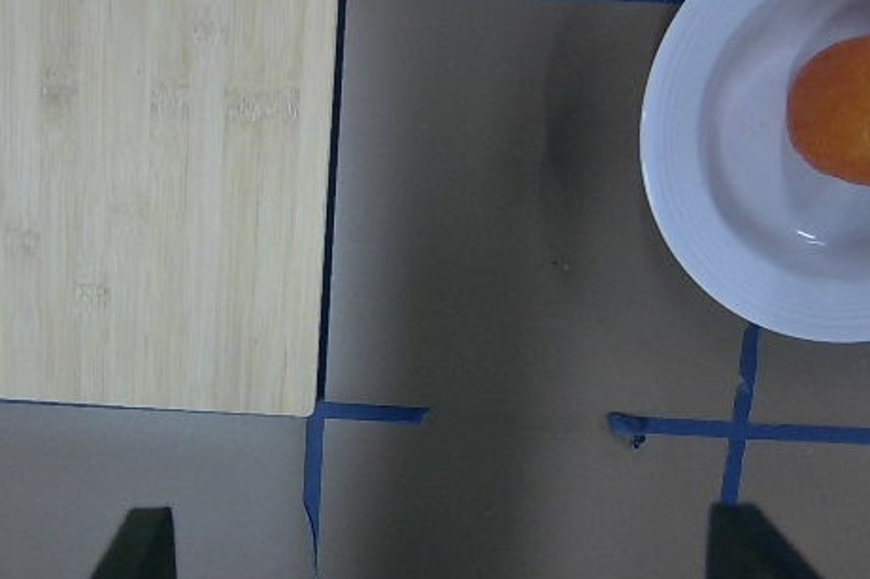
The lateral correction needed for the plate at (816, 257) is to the right.
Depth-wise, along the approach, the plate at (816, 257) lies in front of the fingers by 305 millimetres.
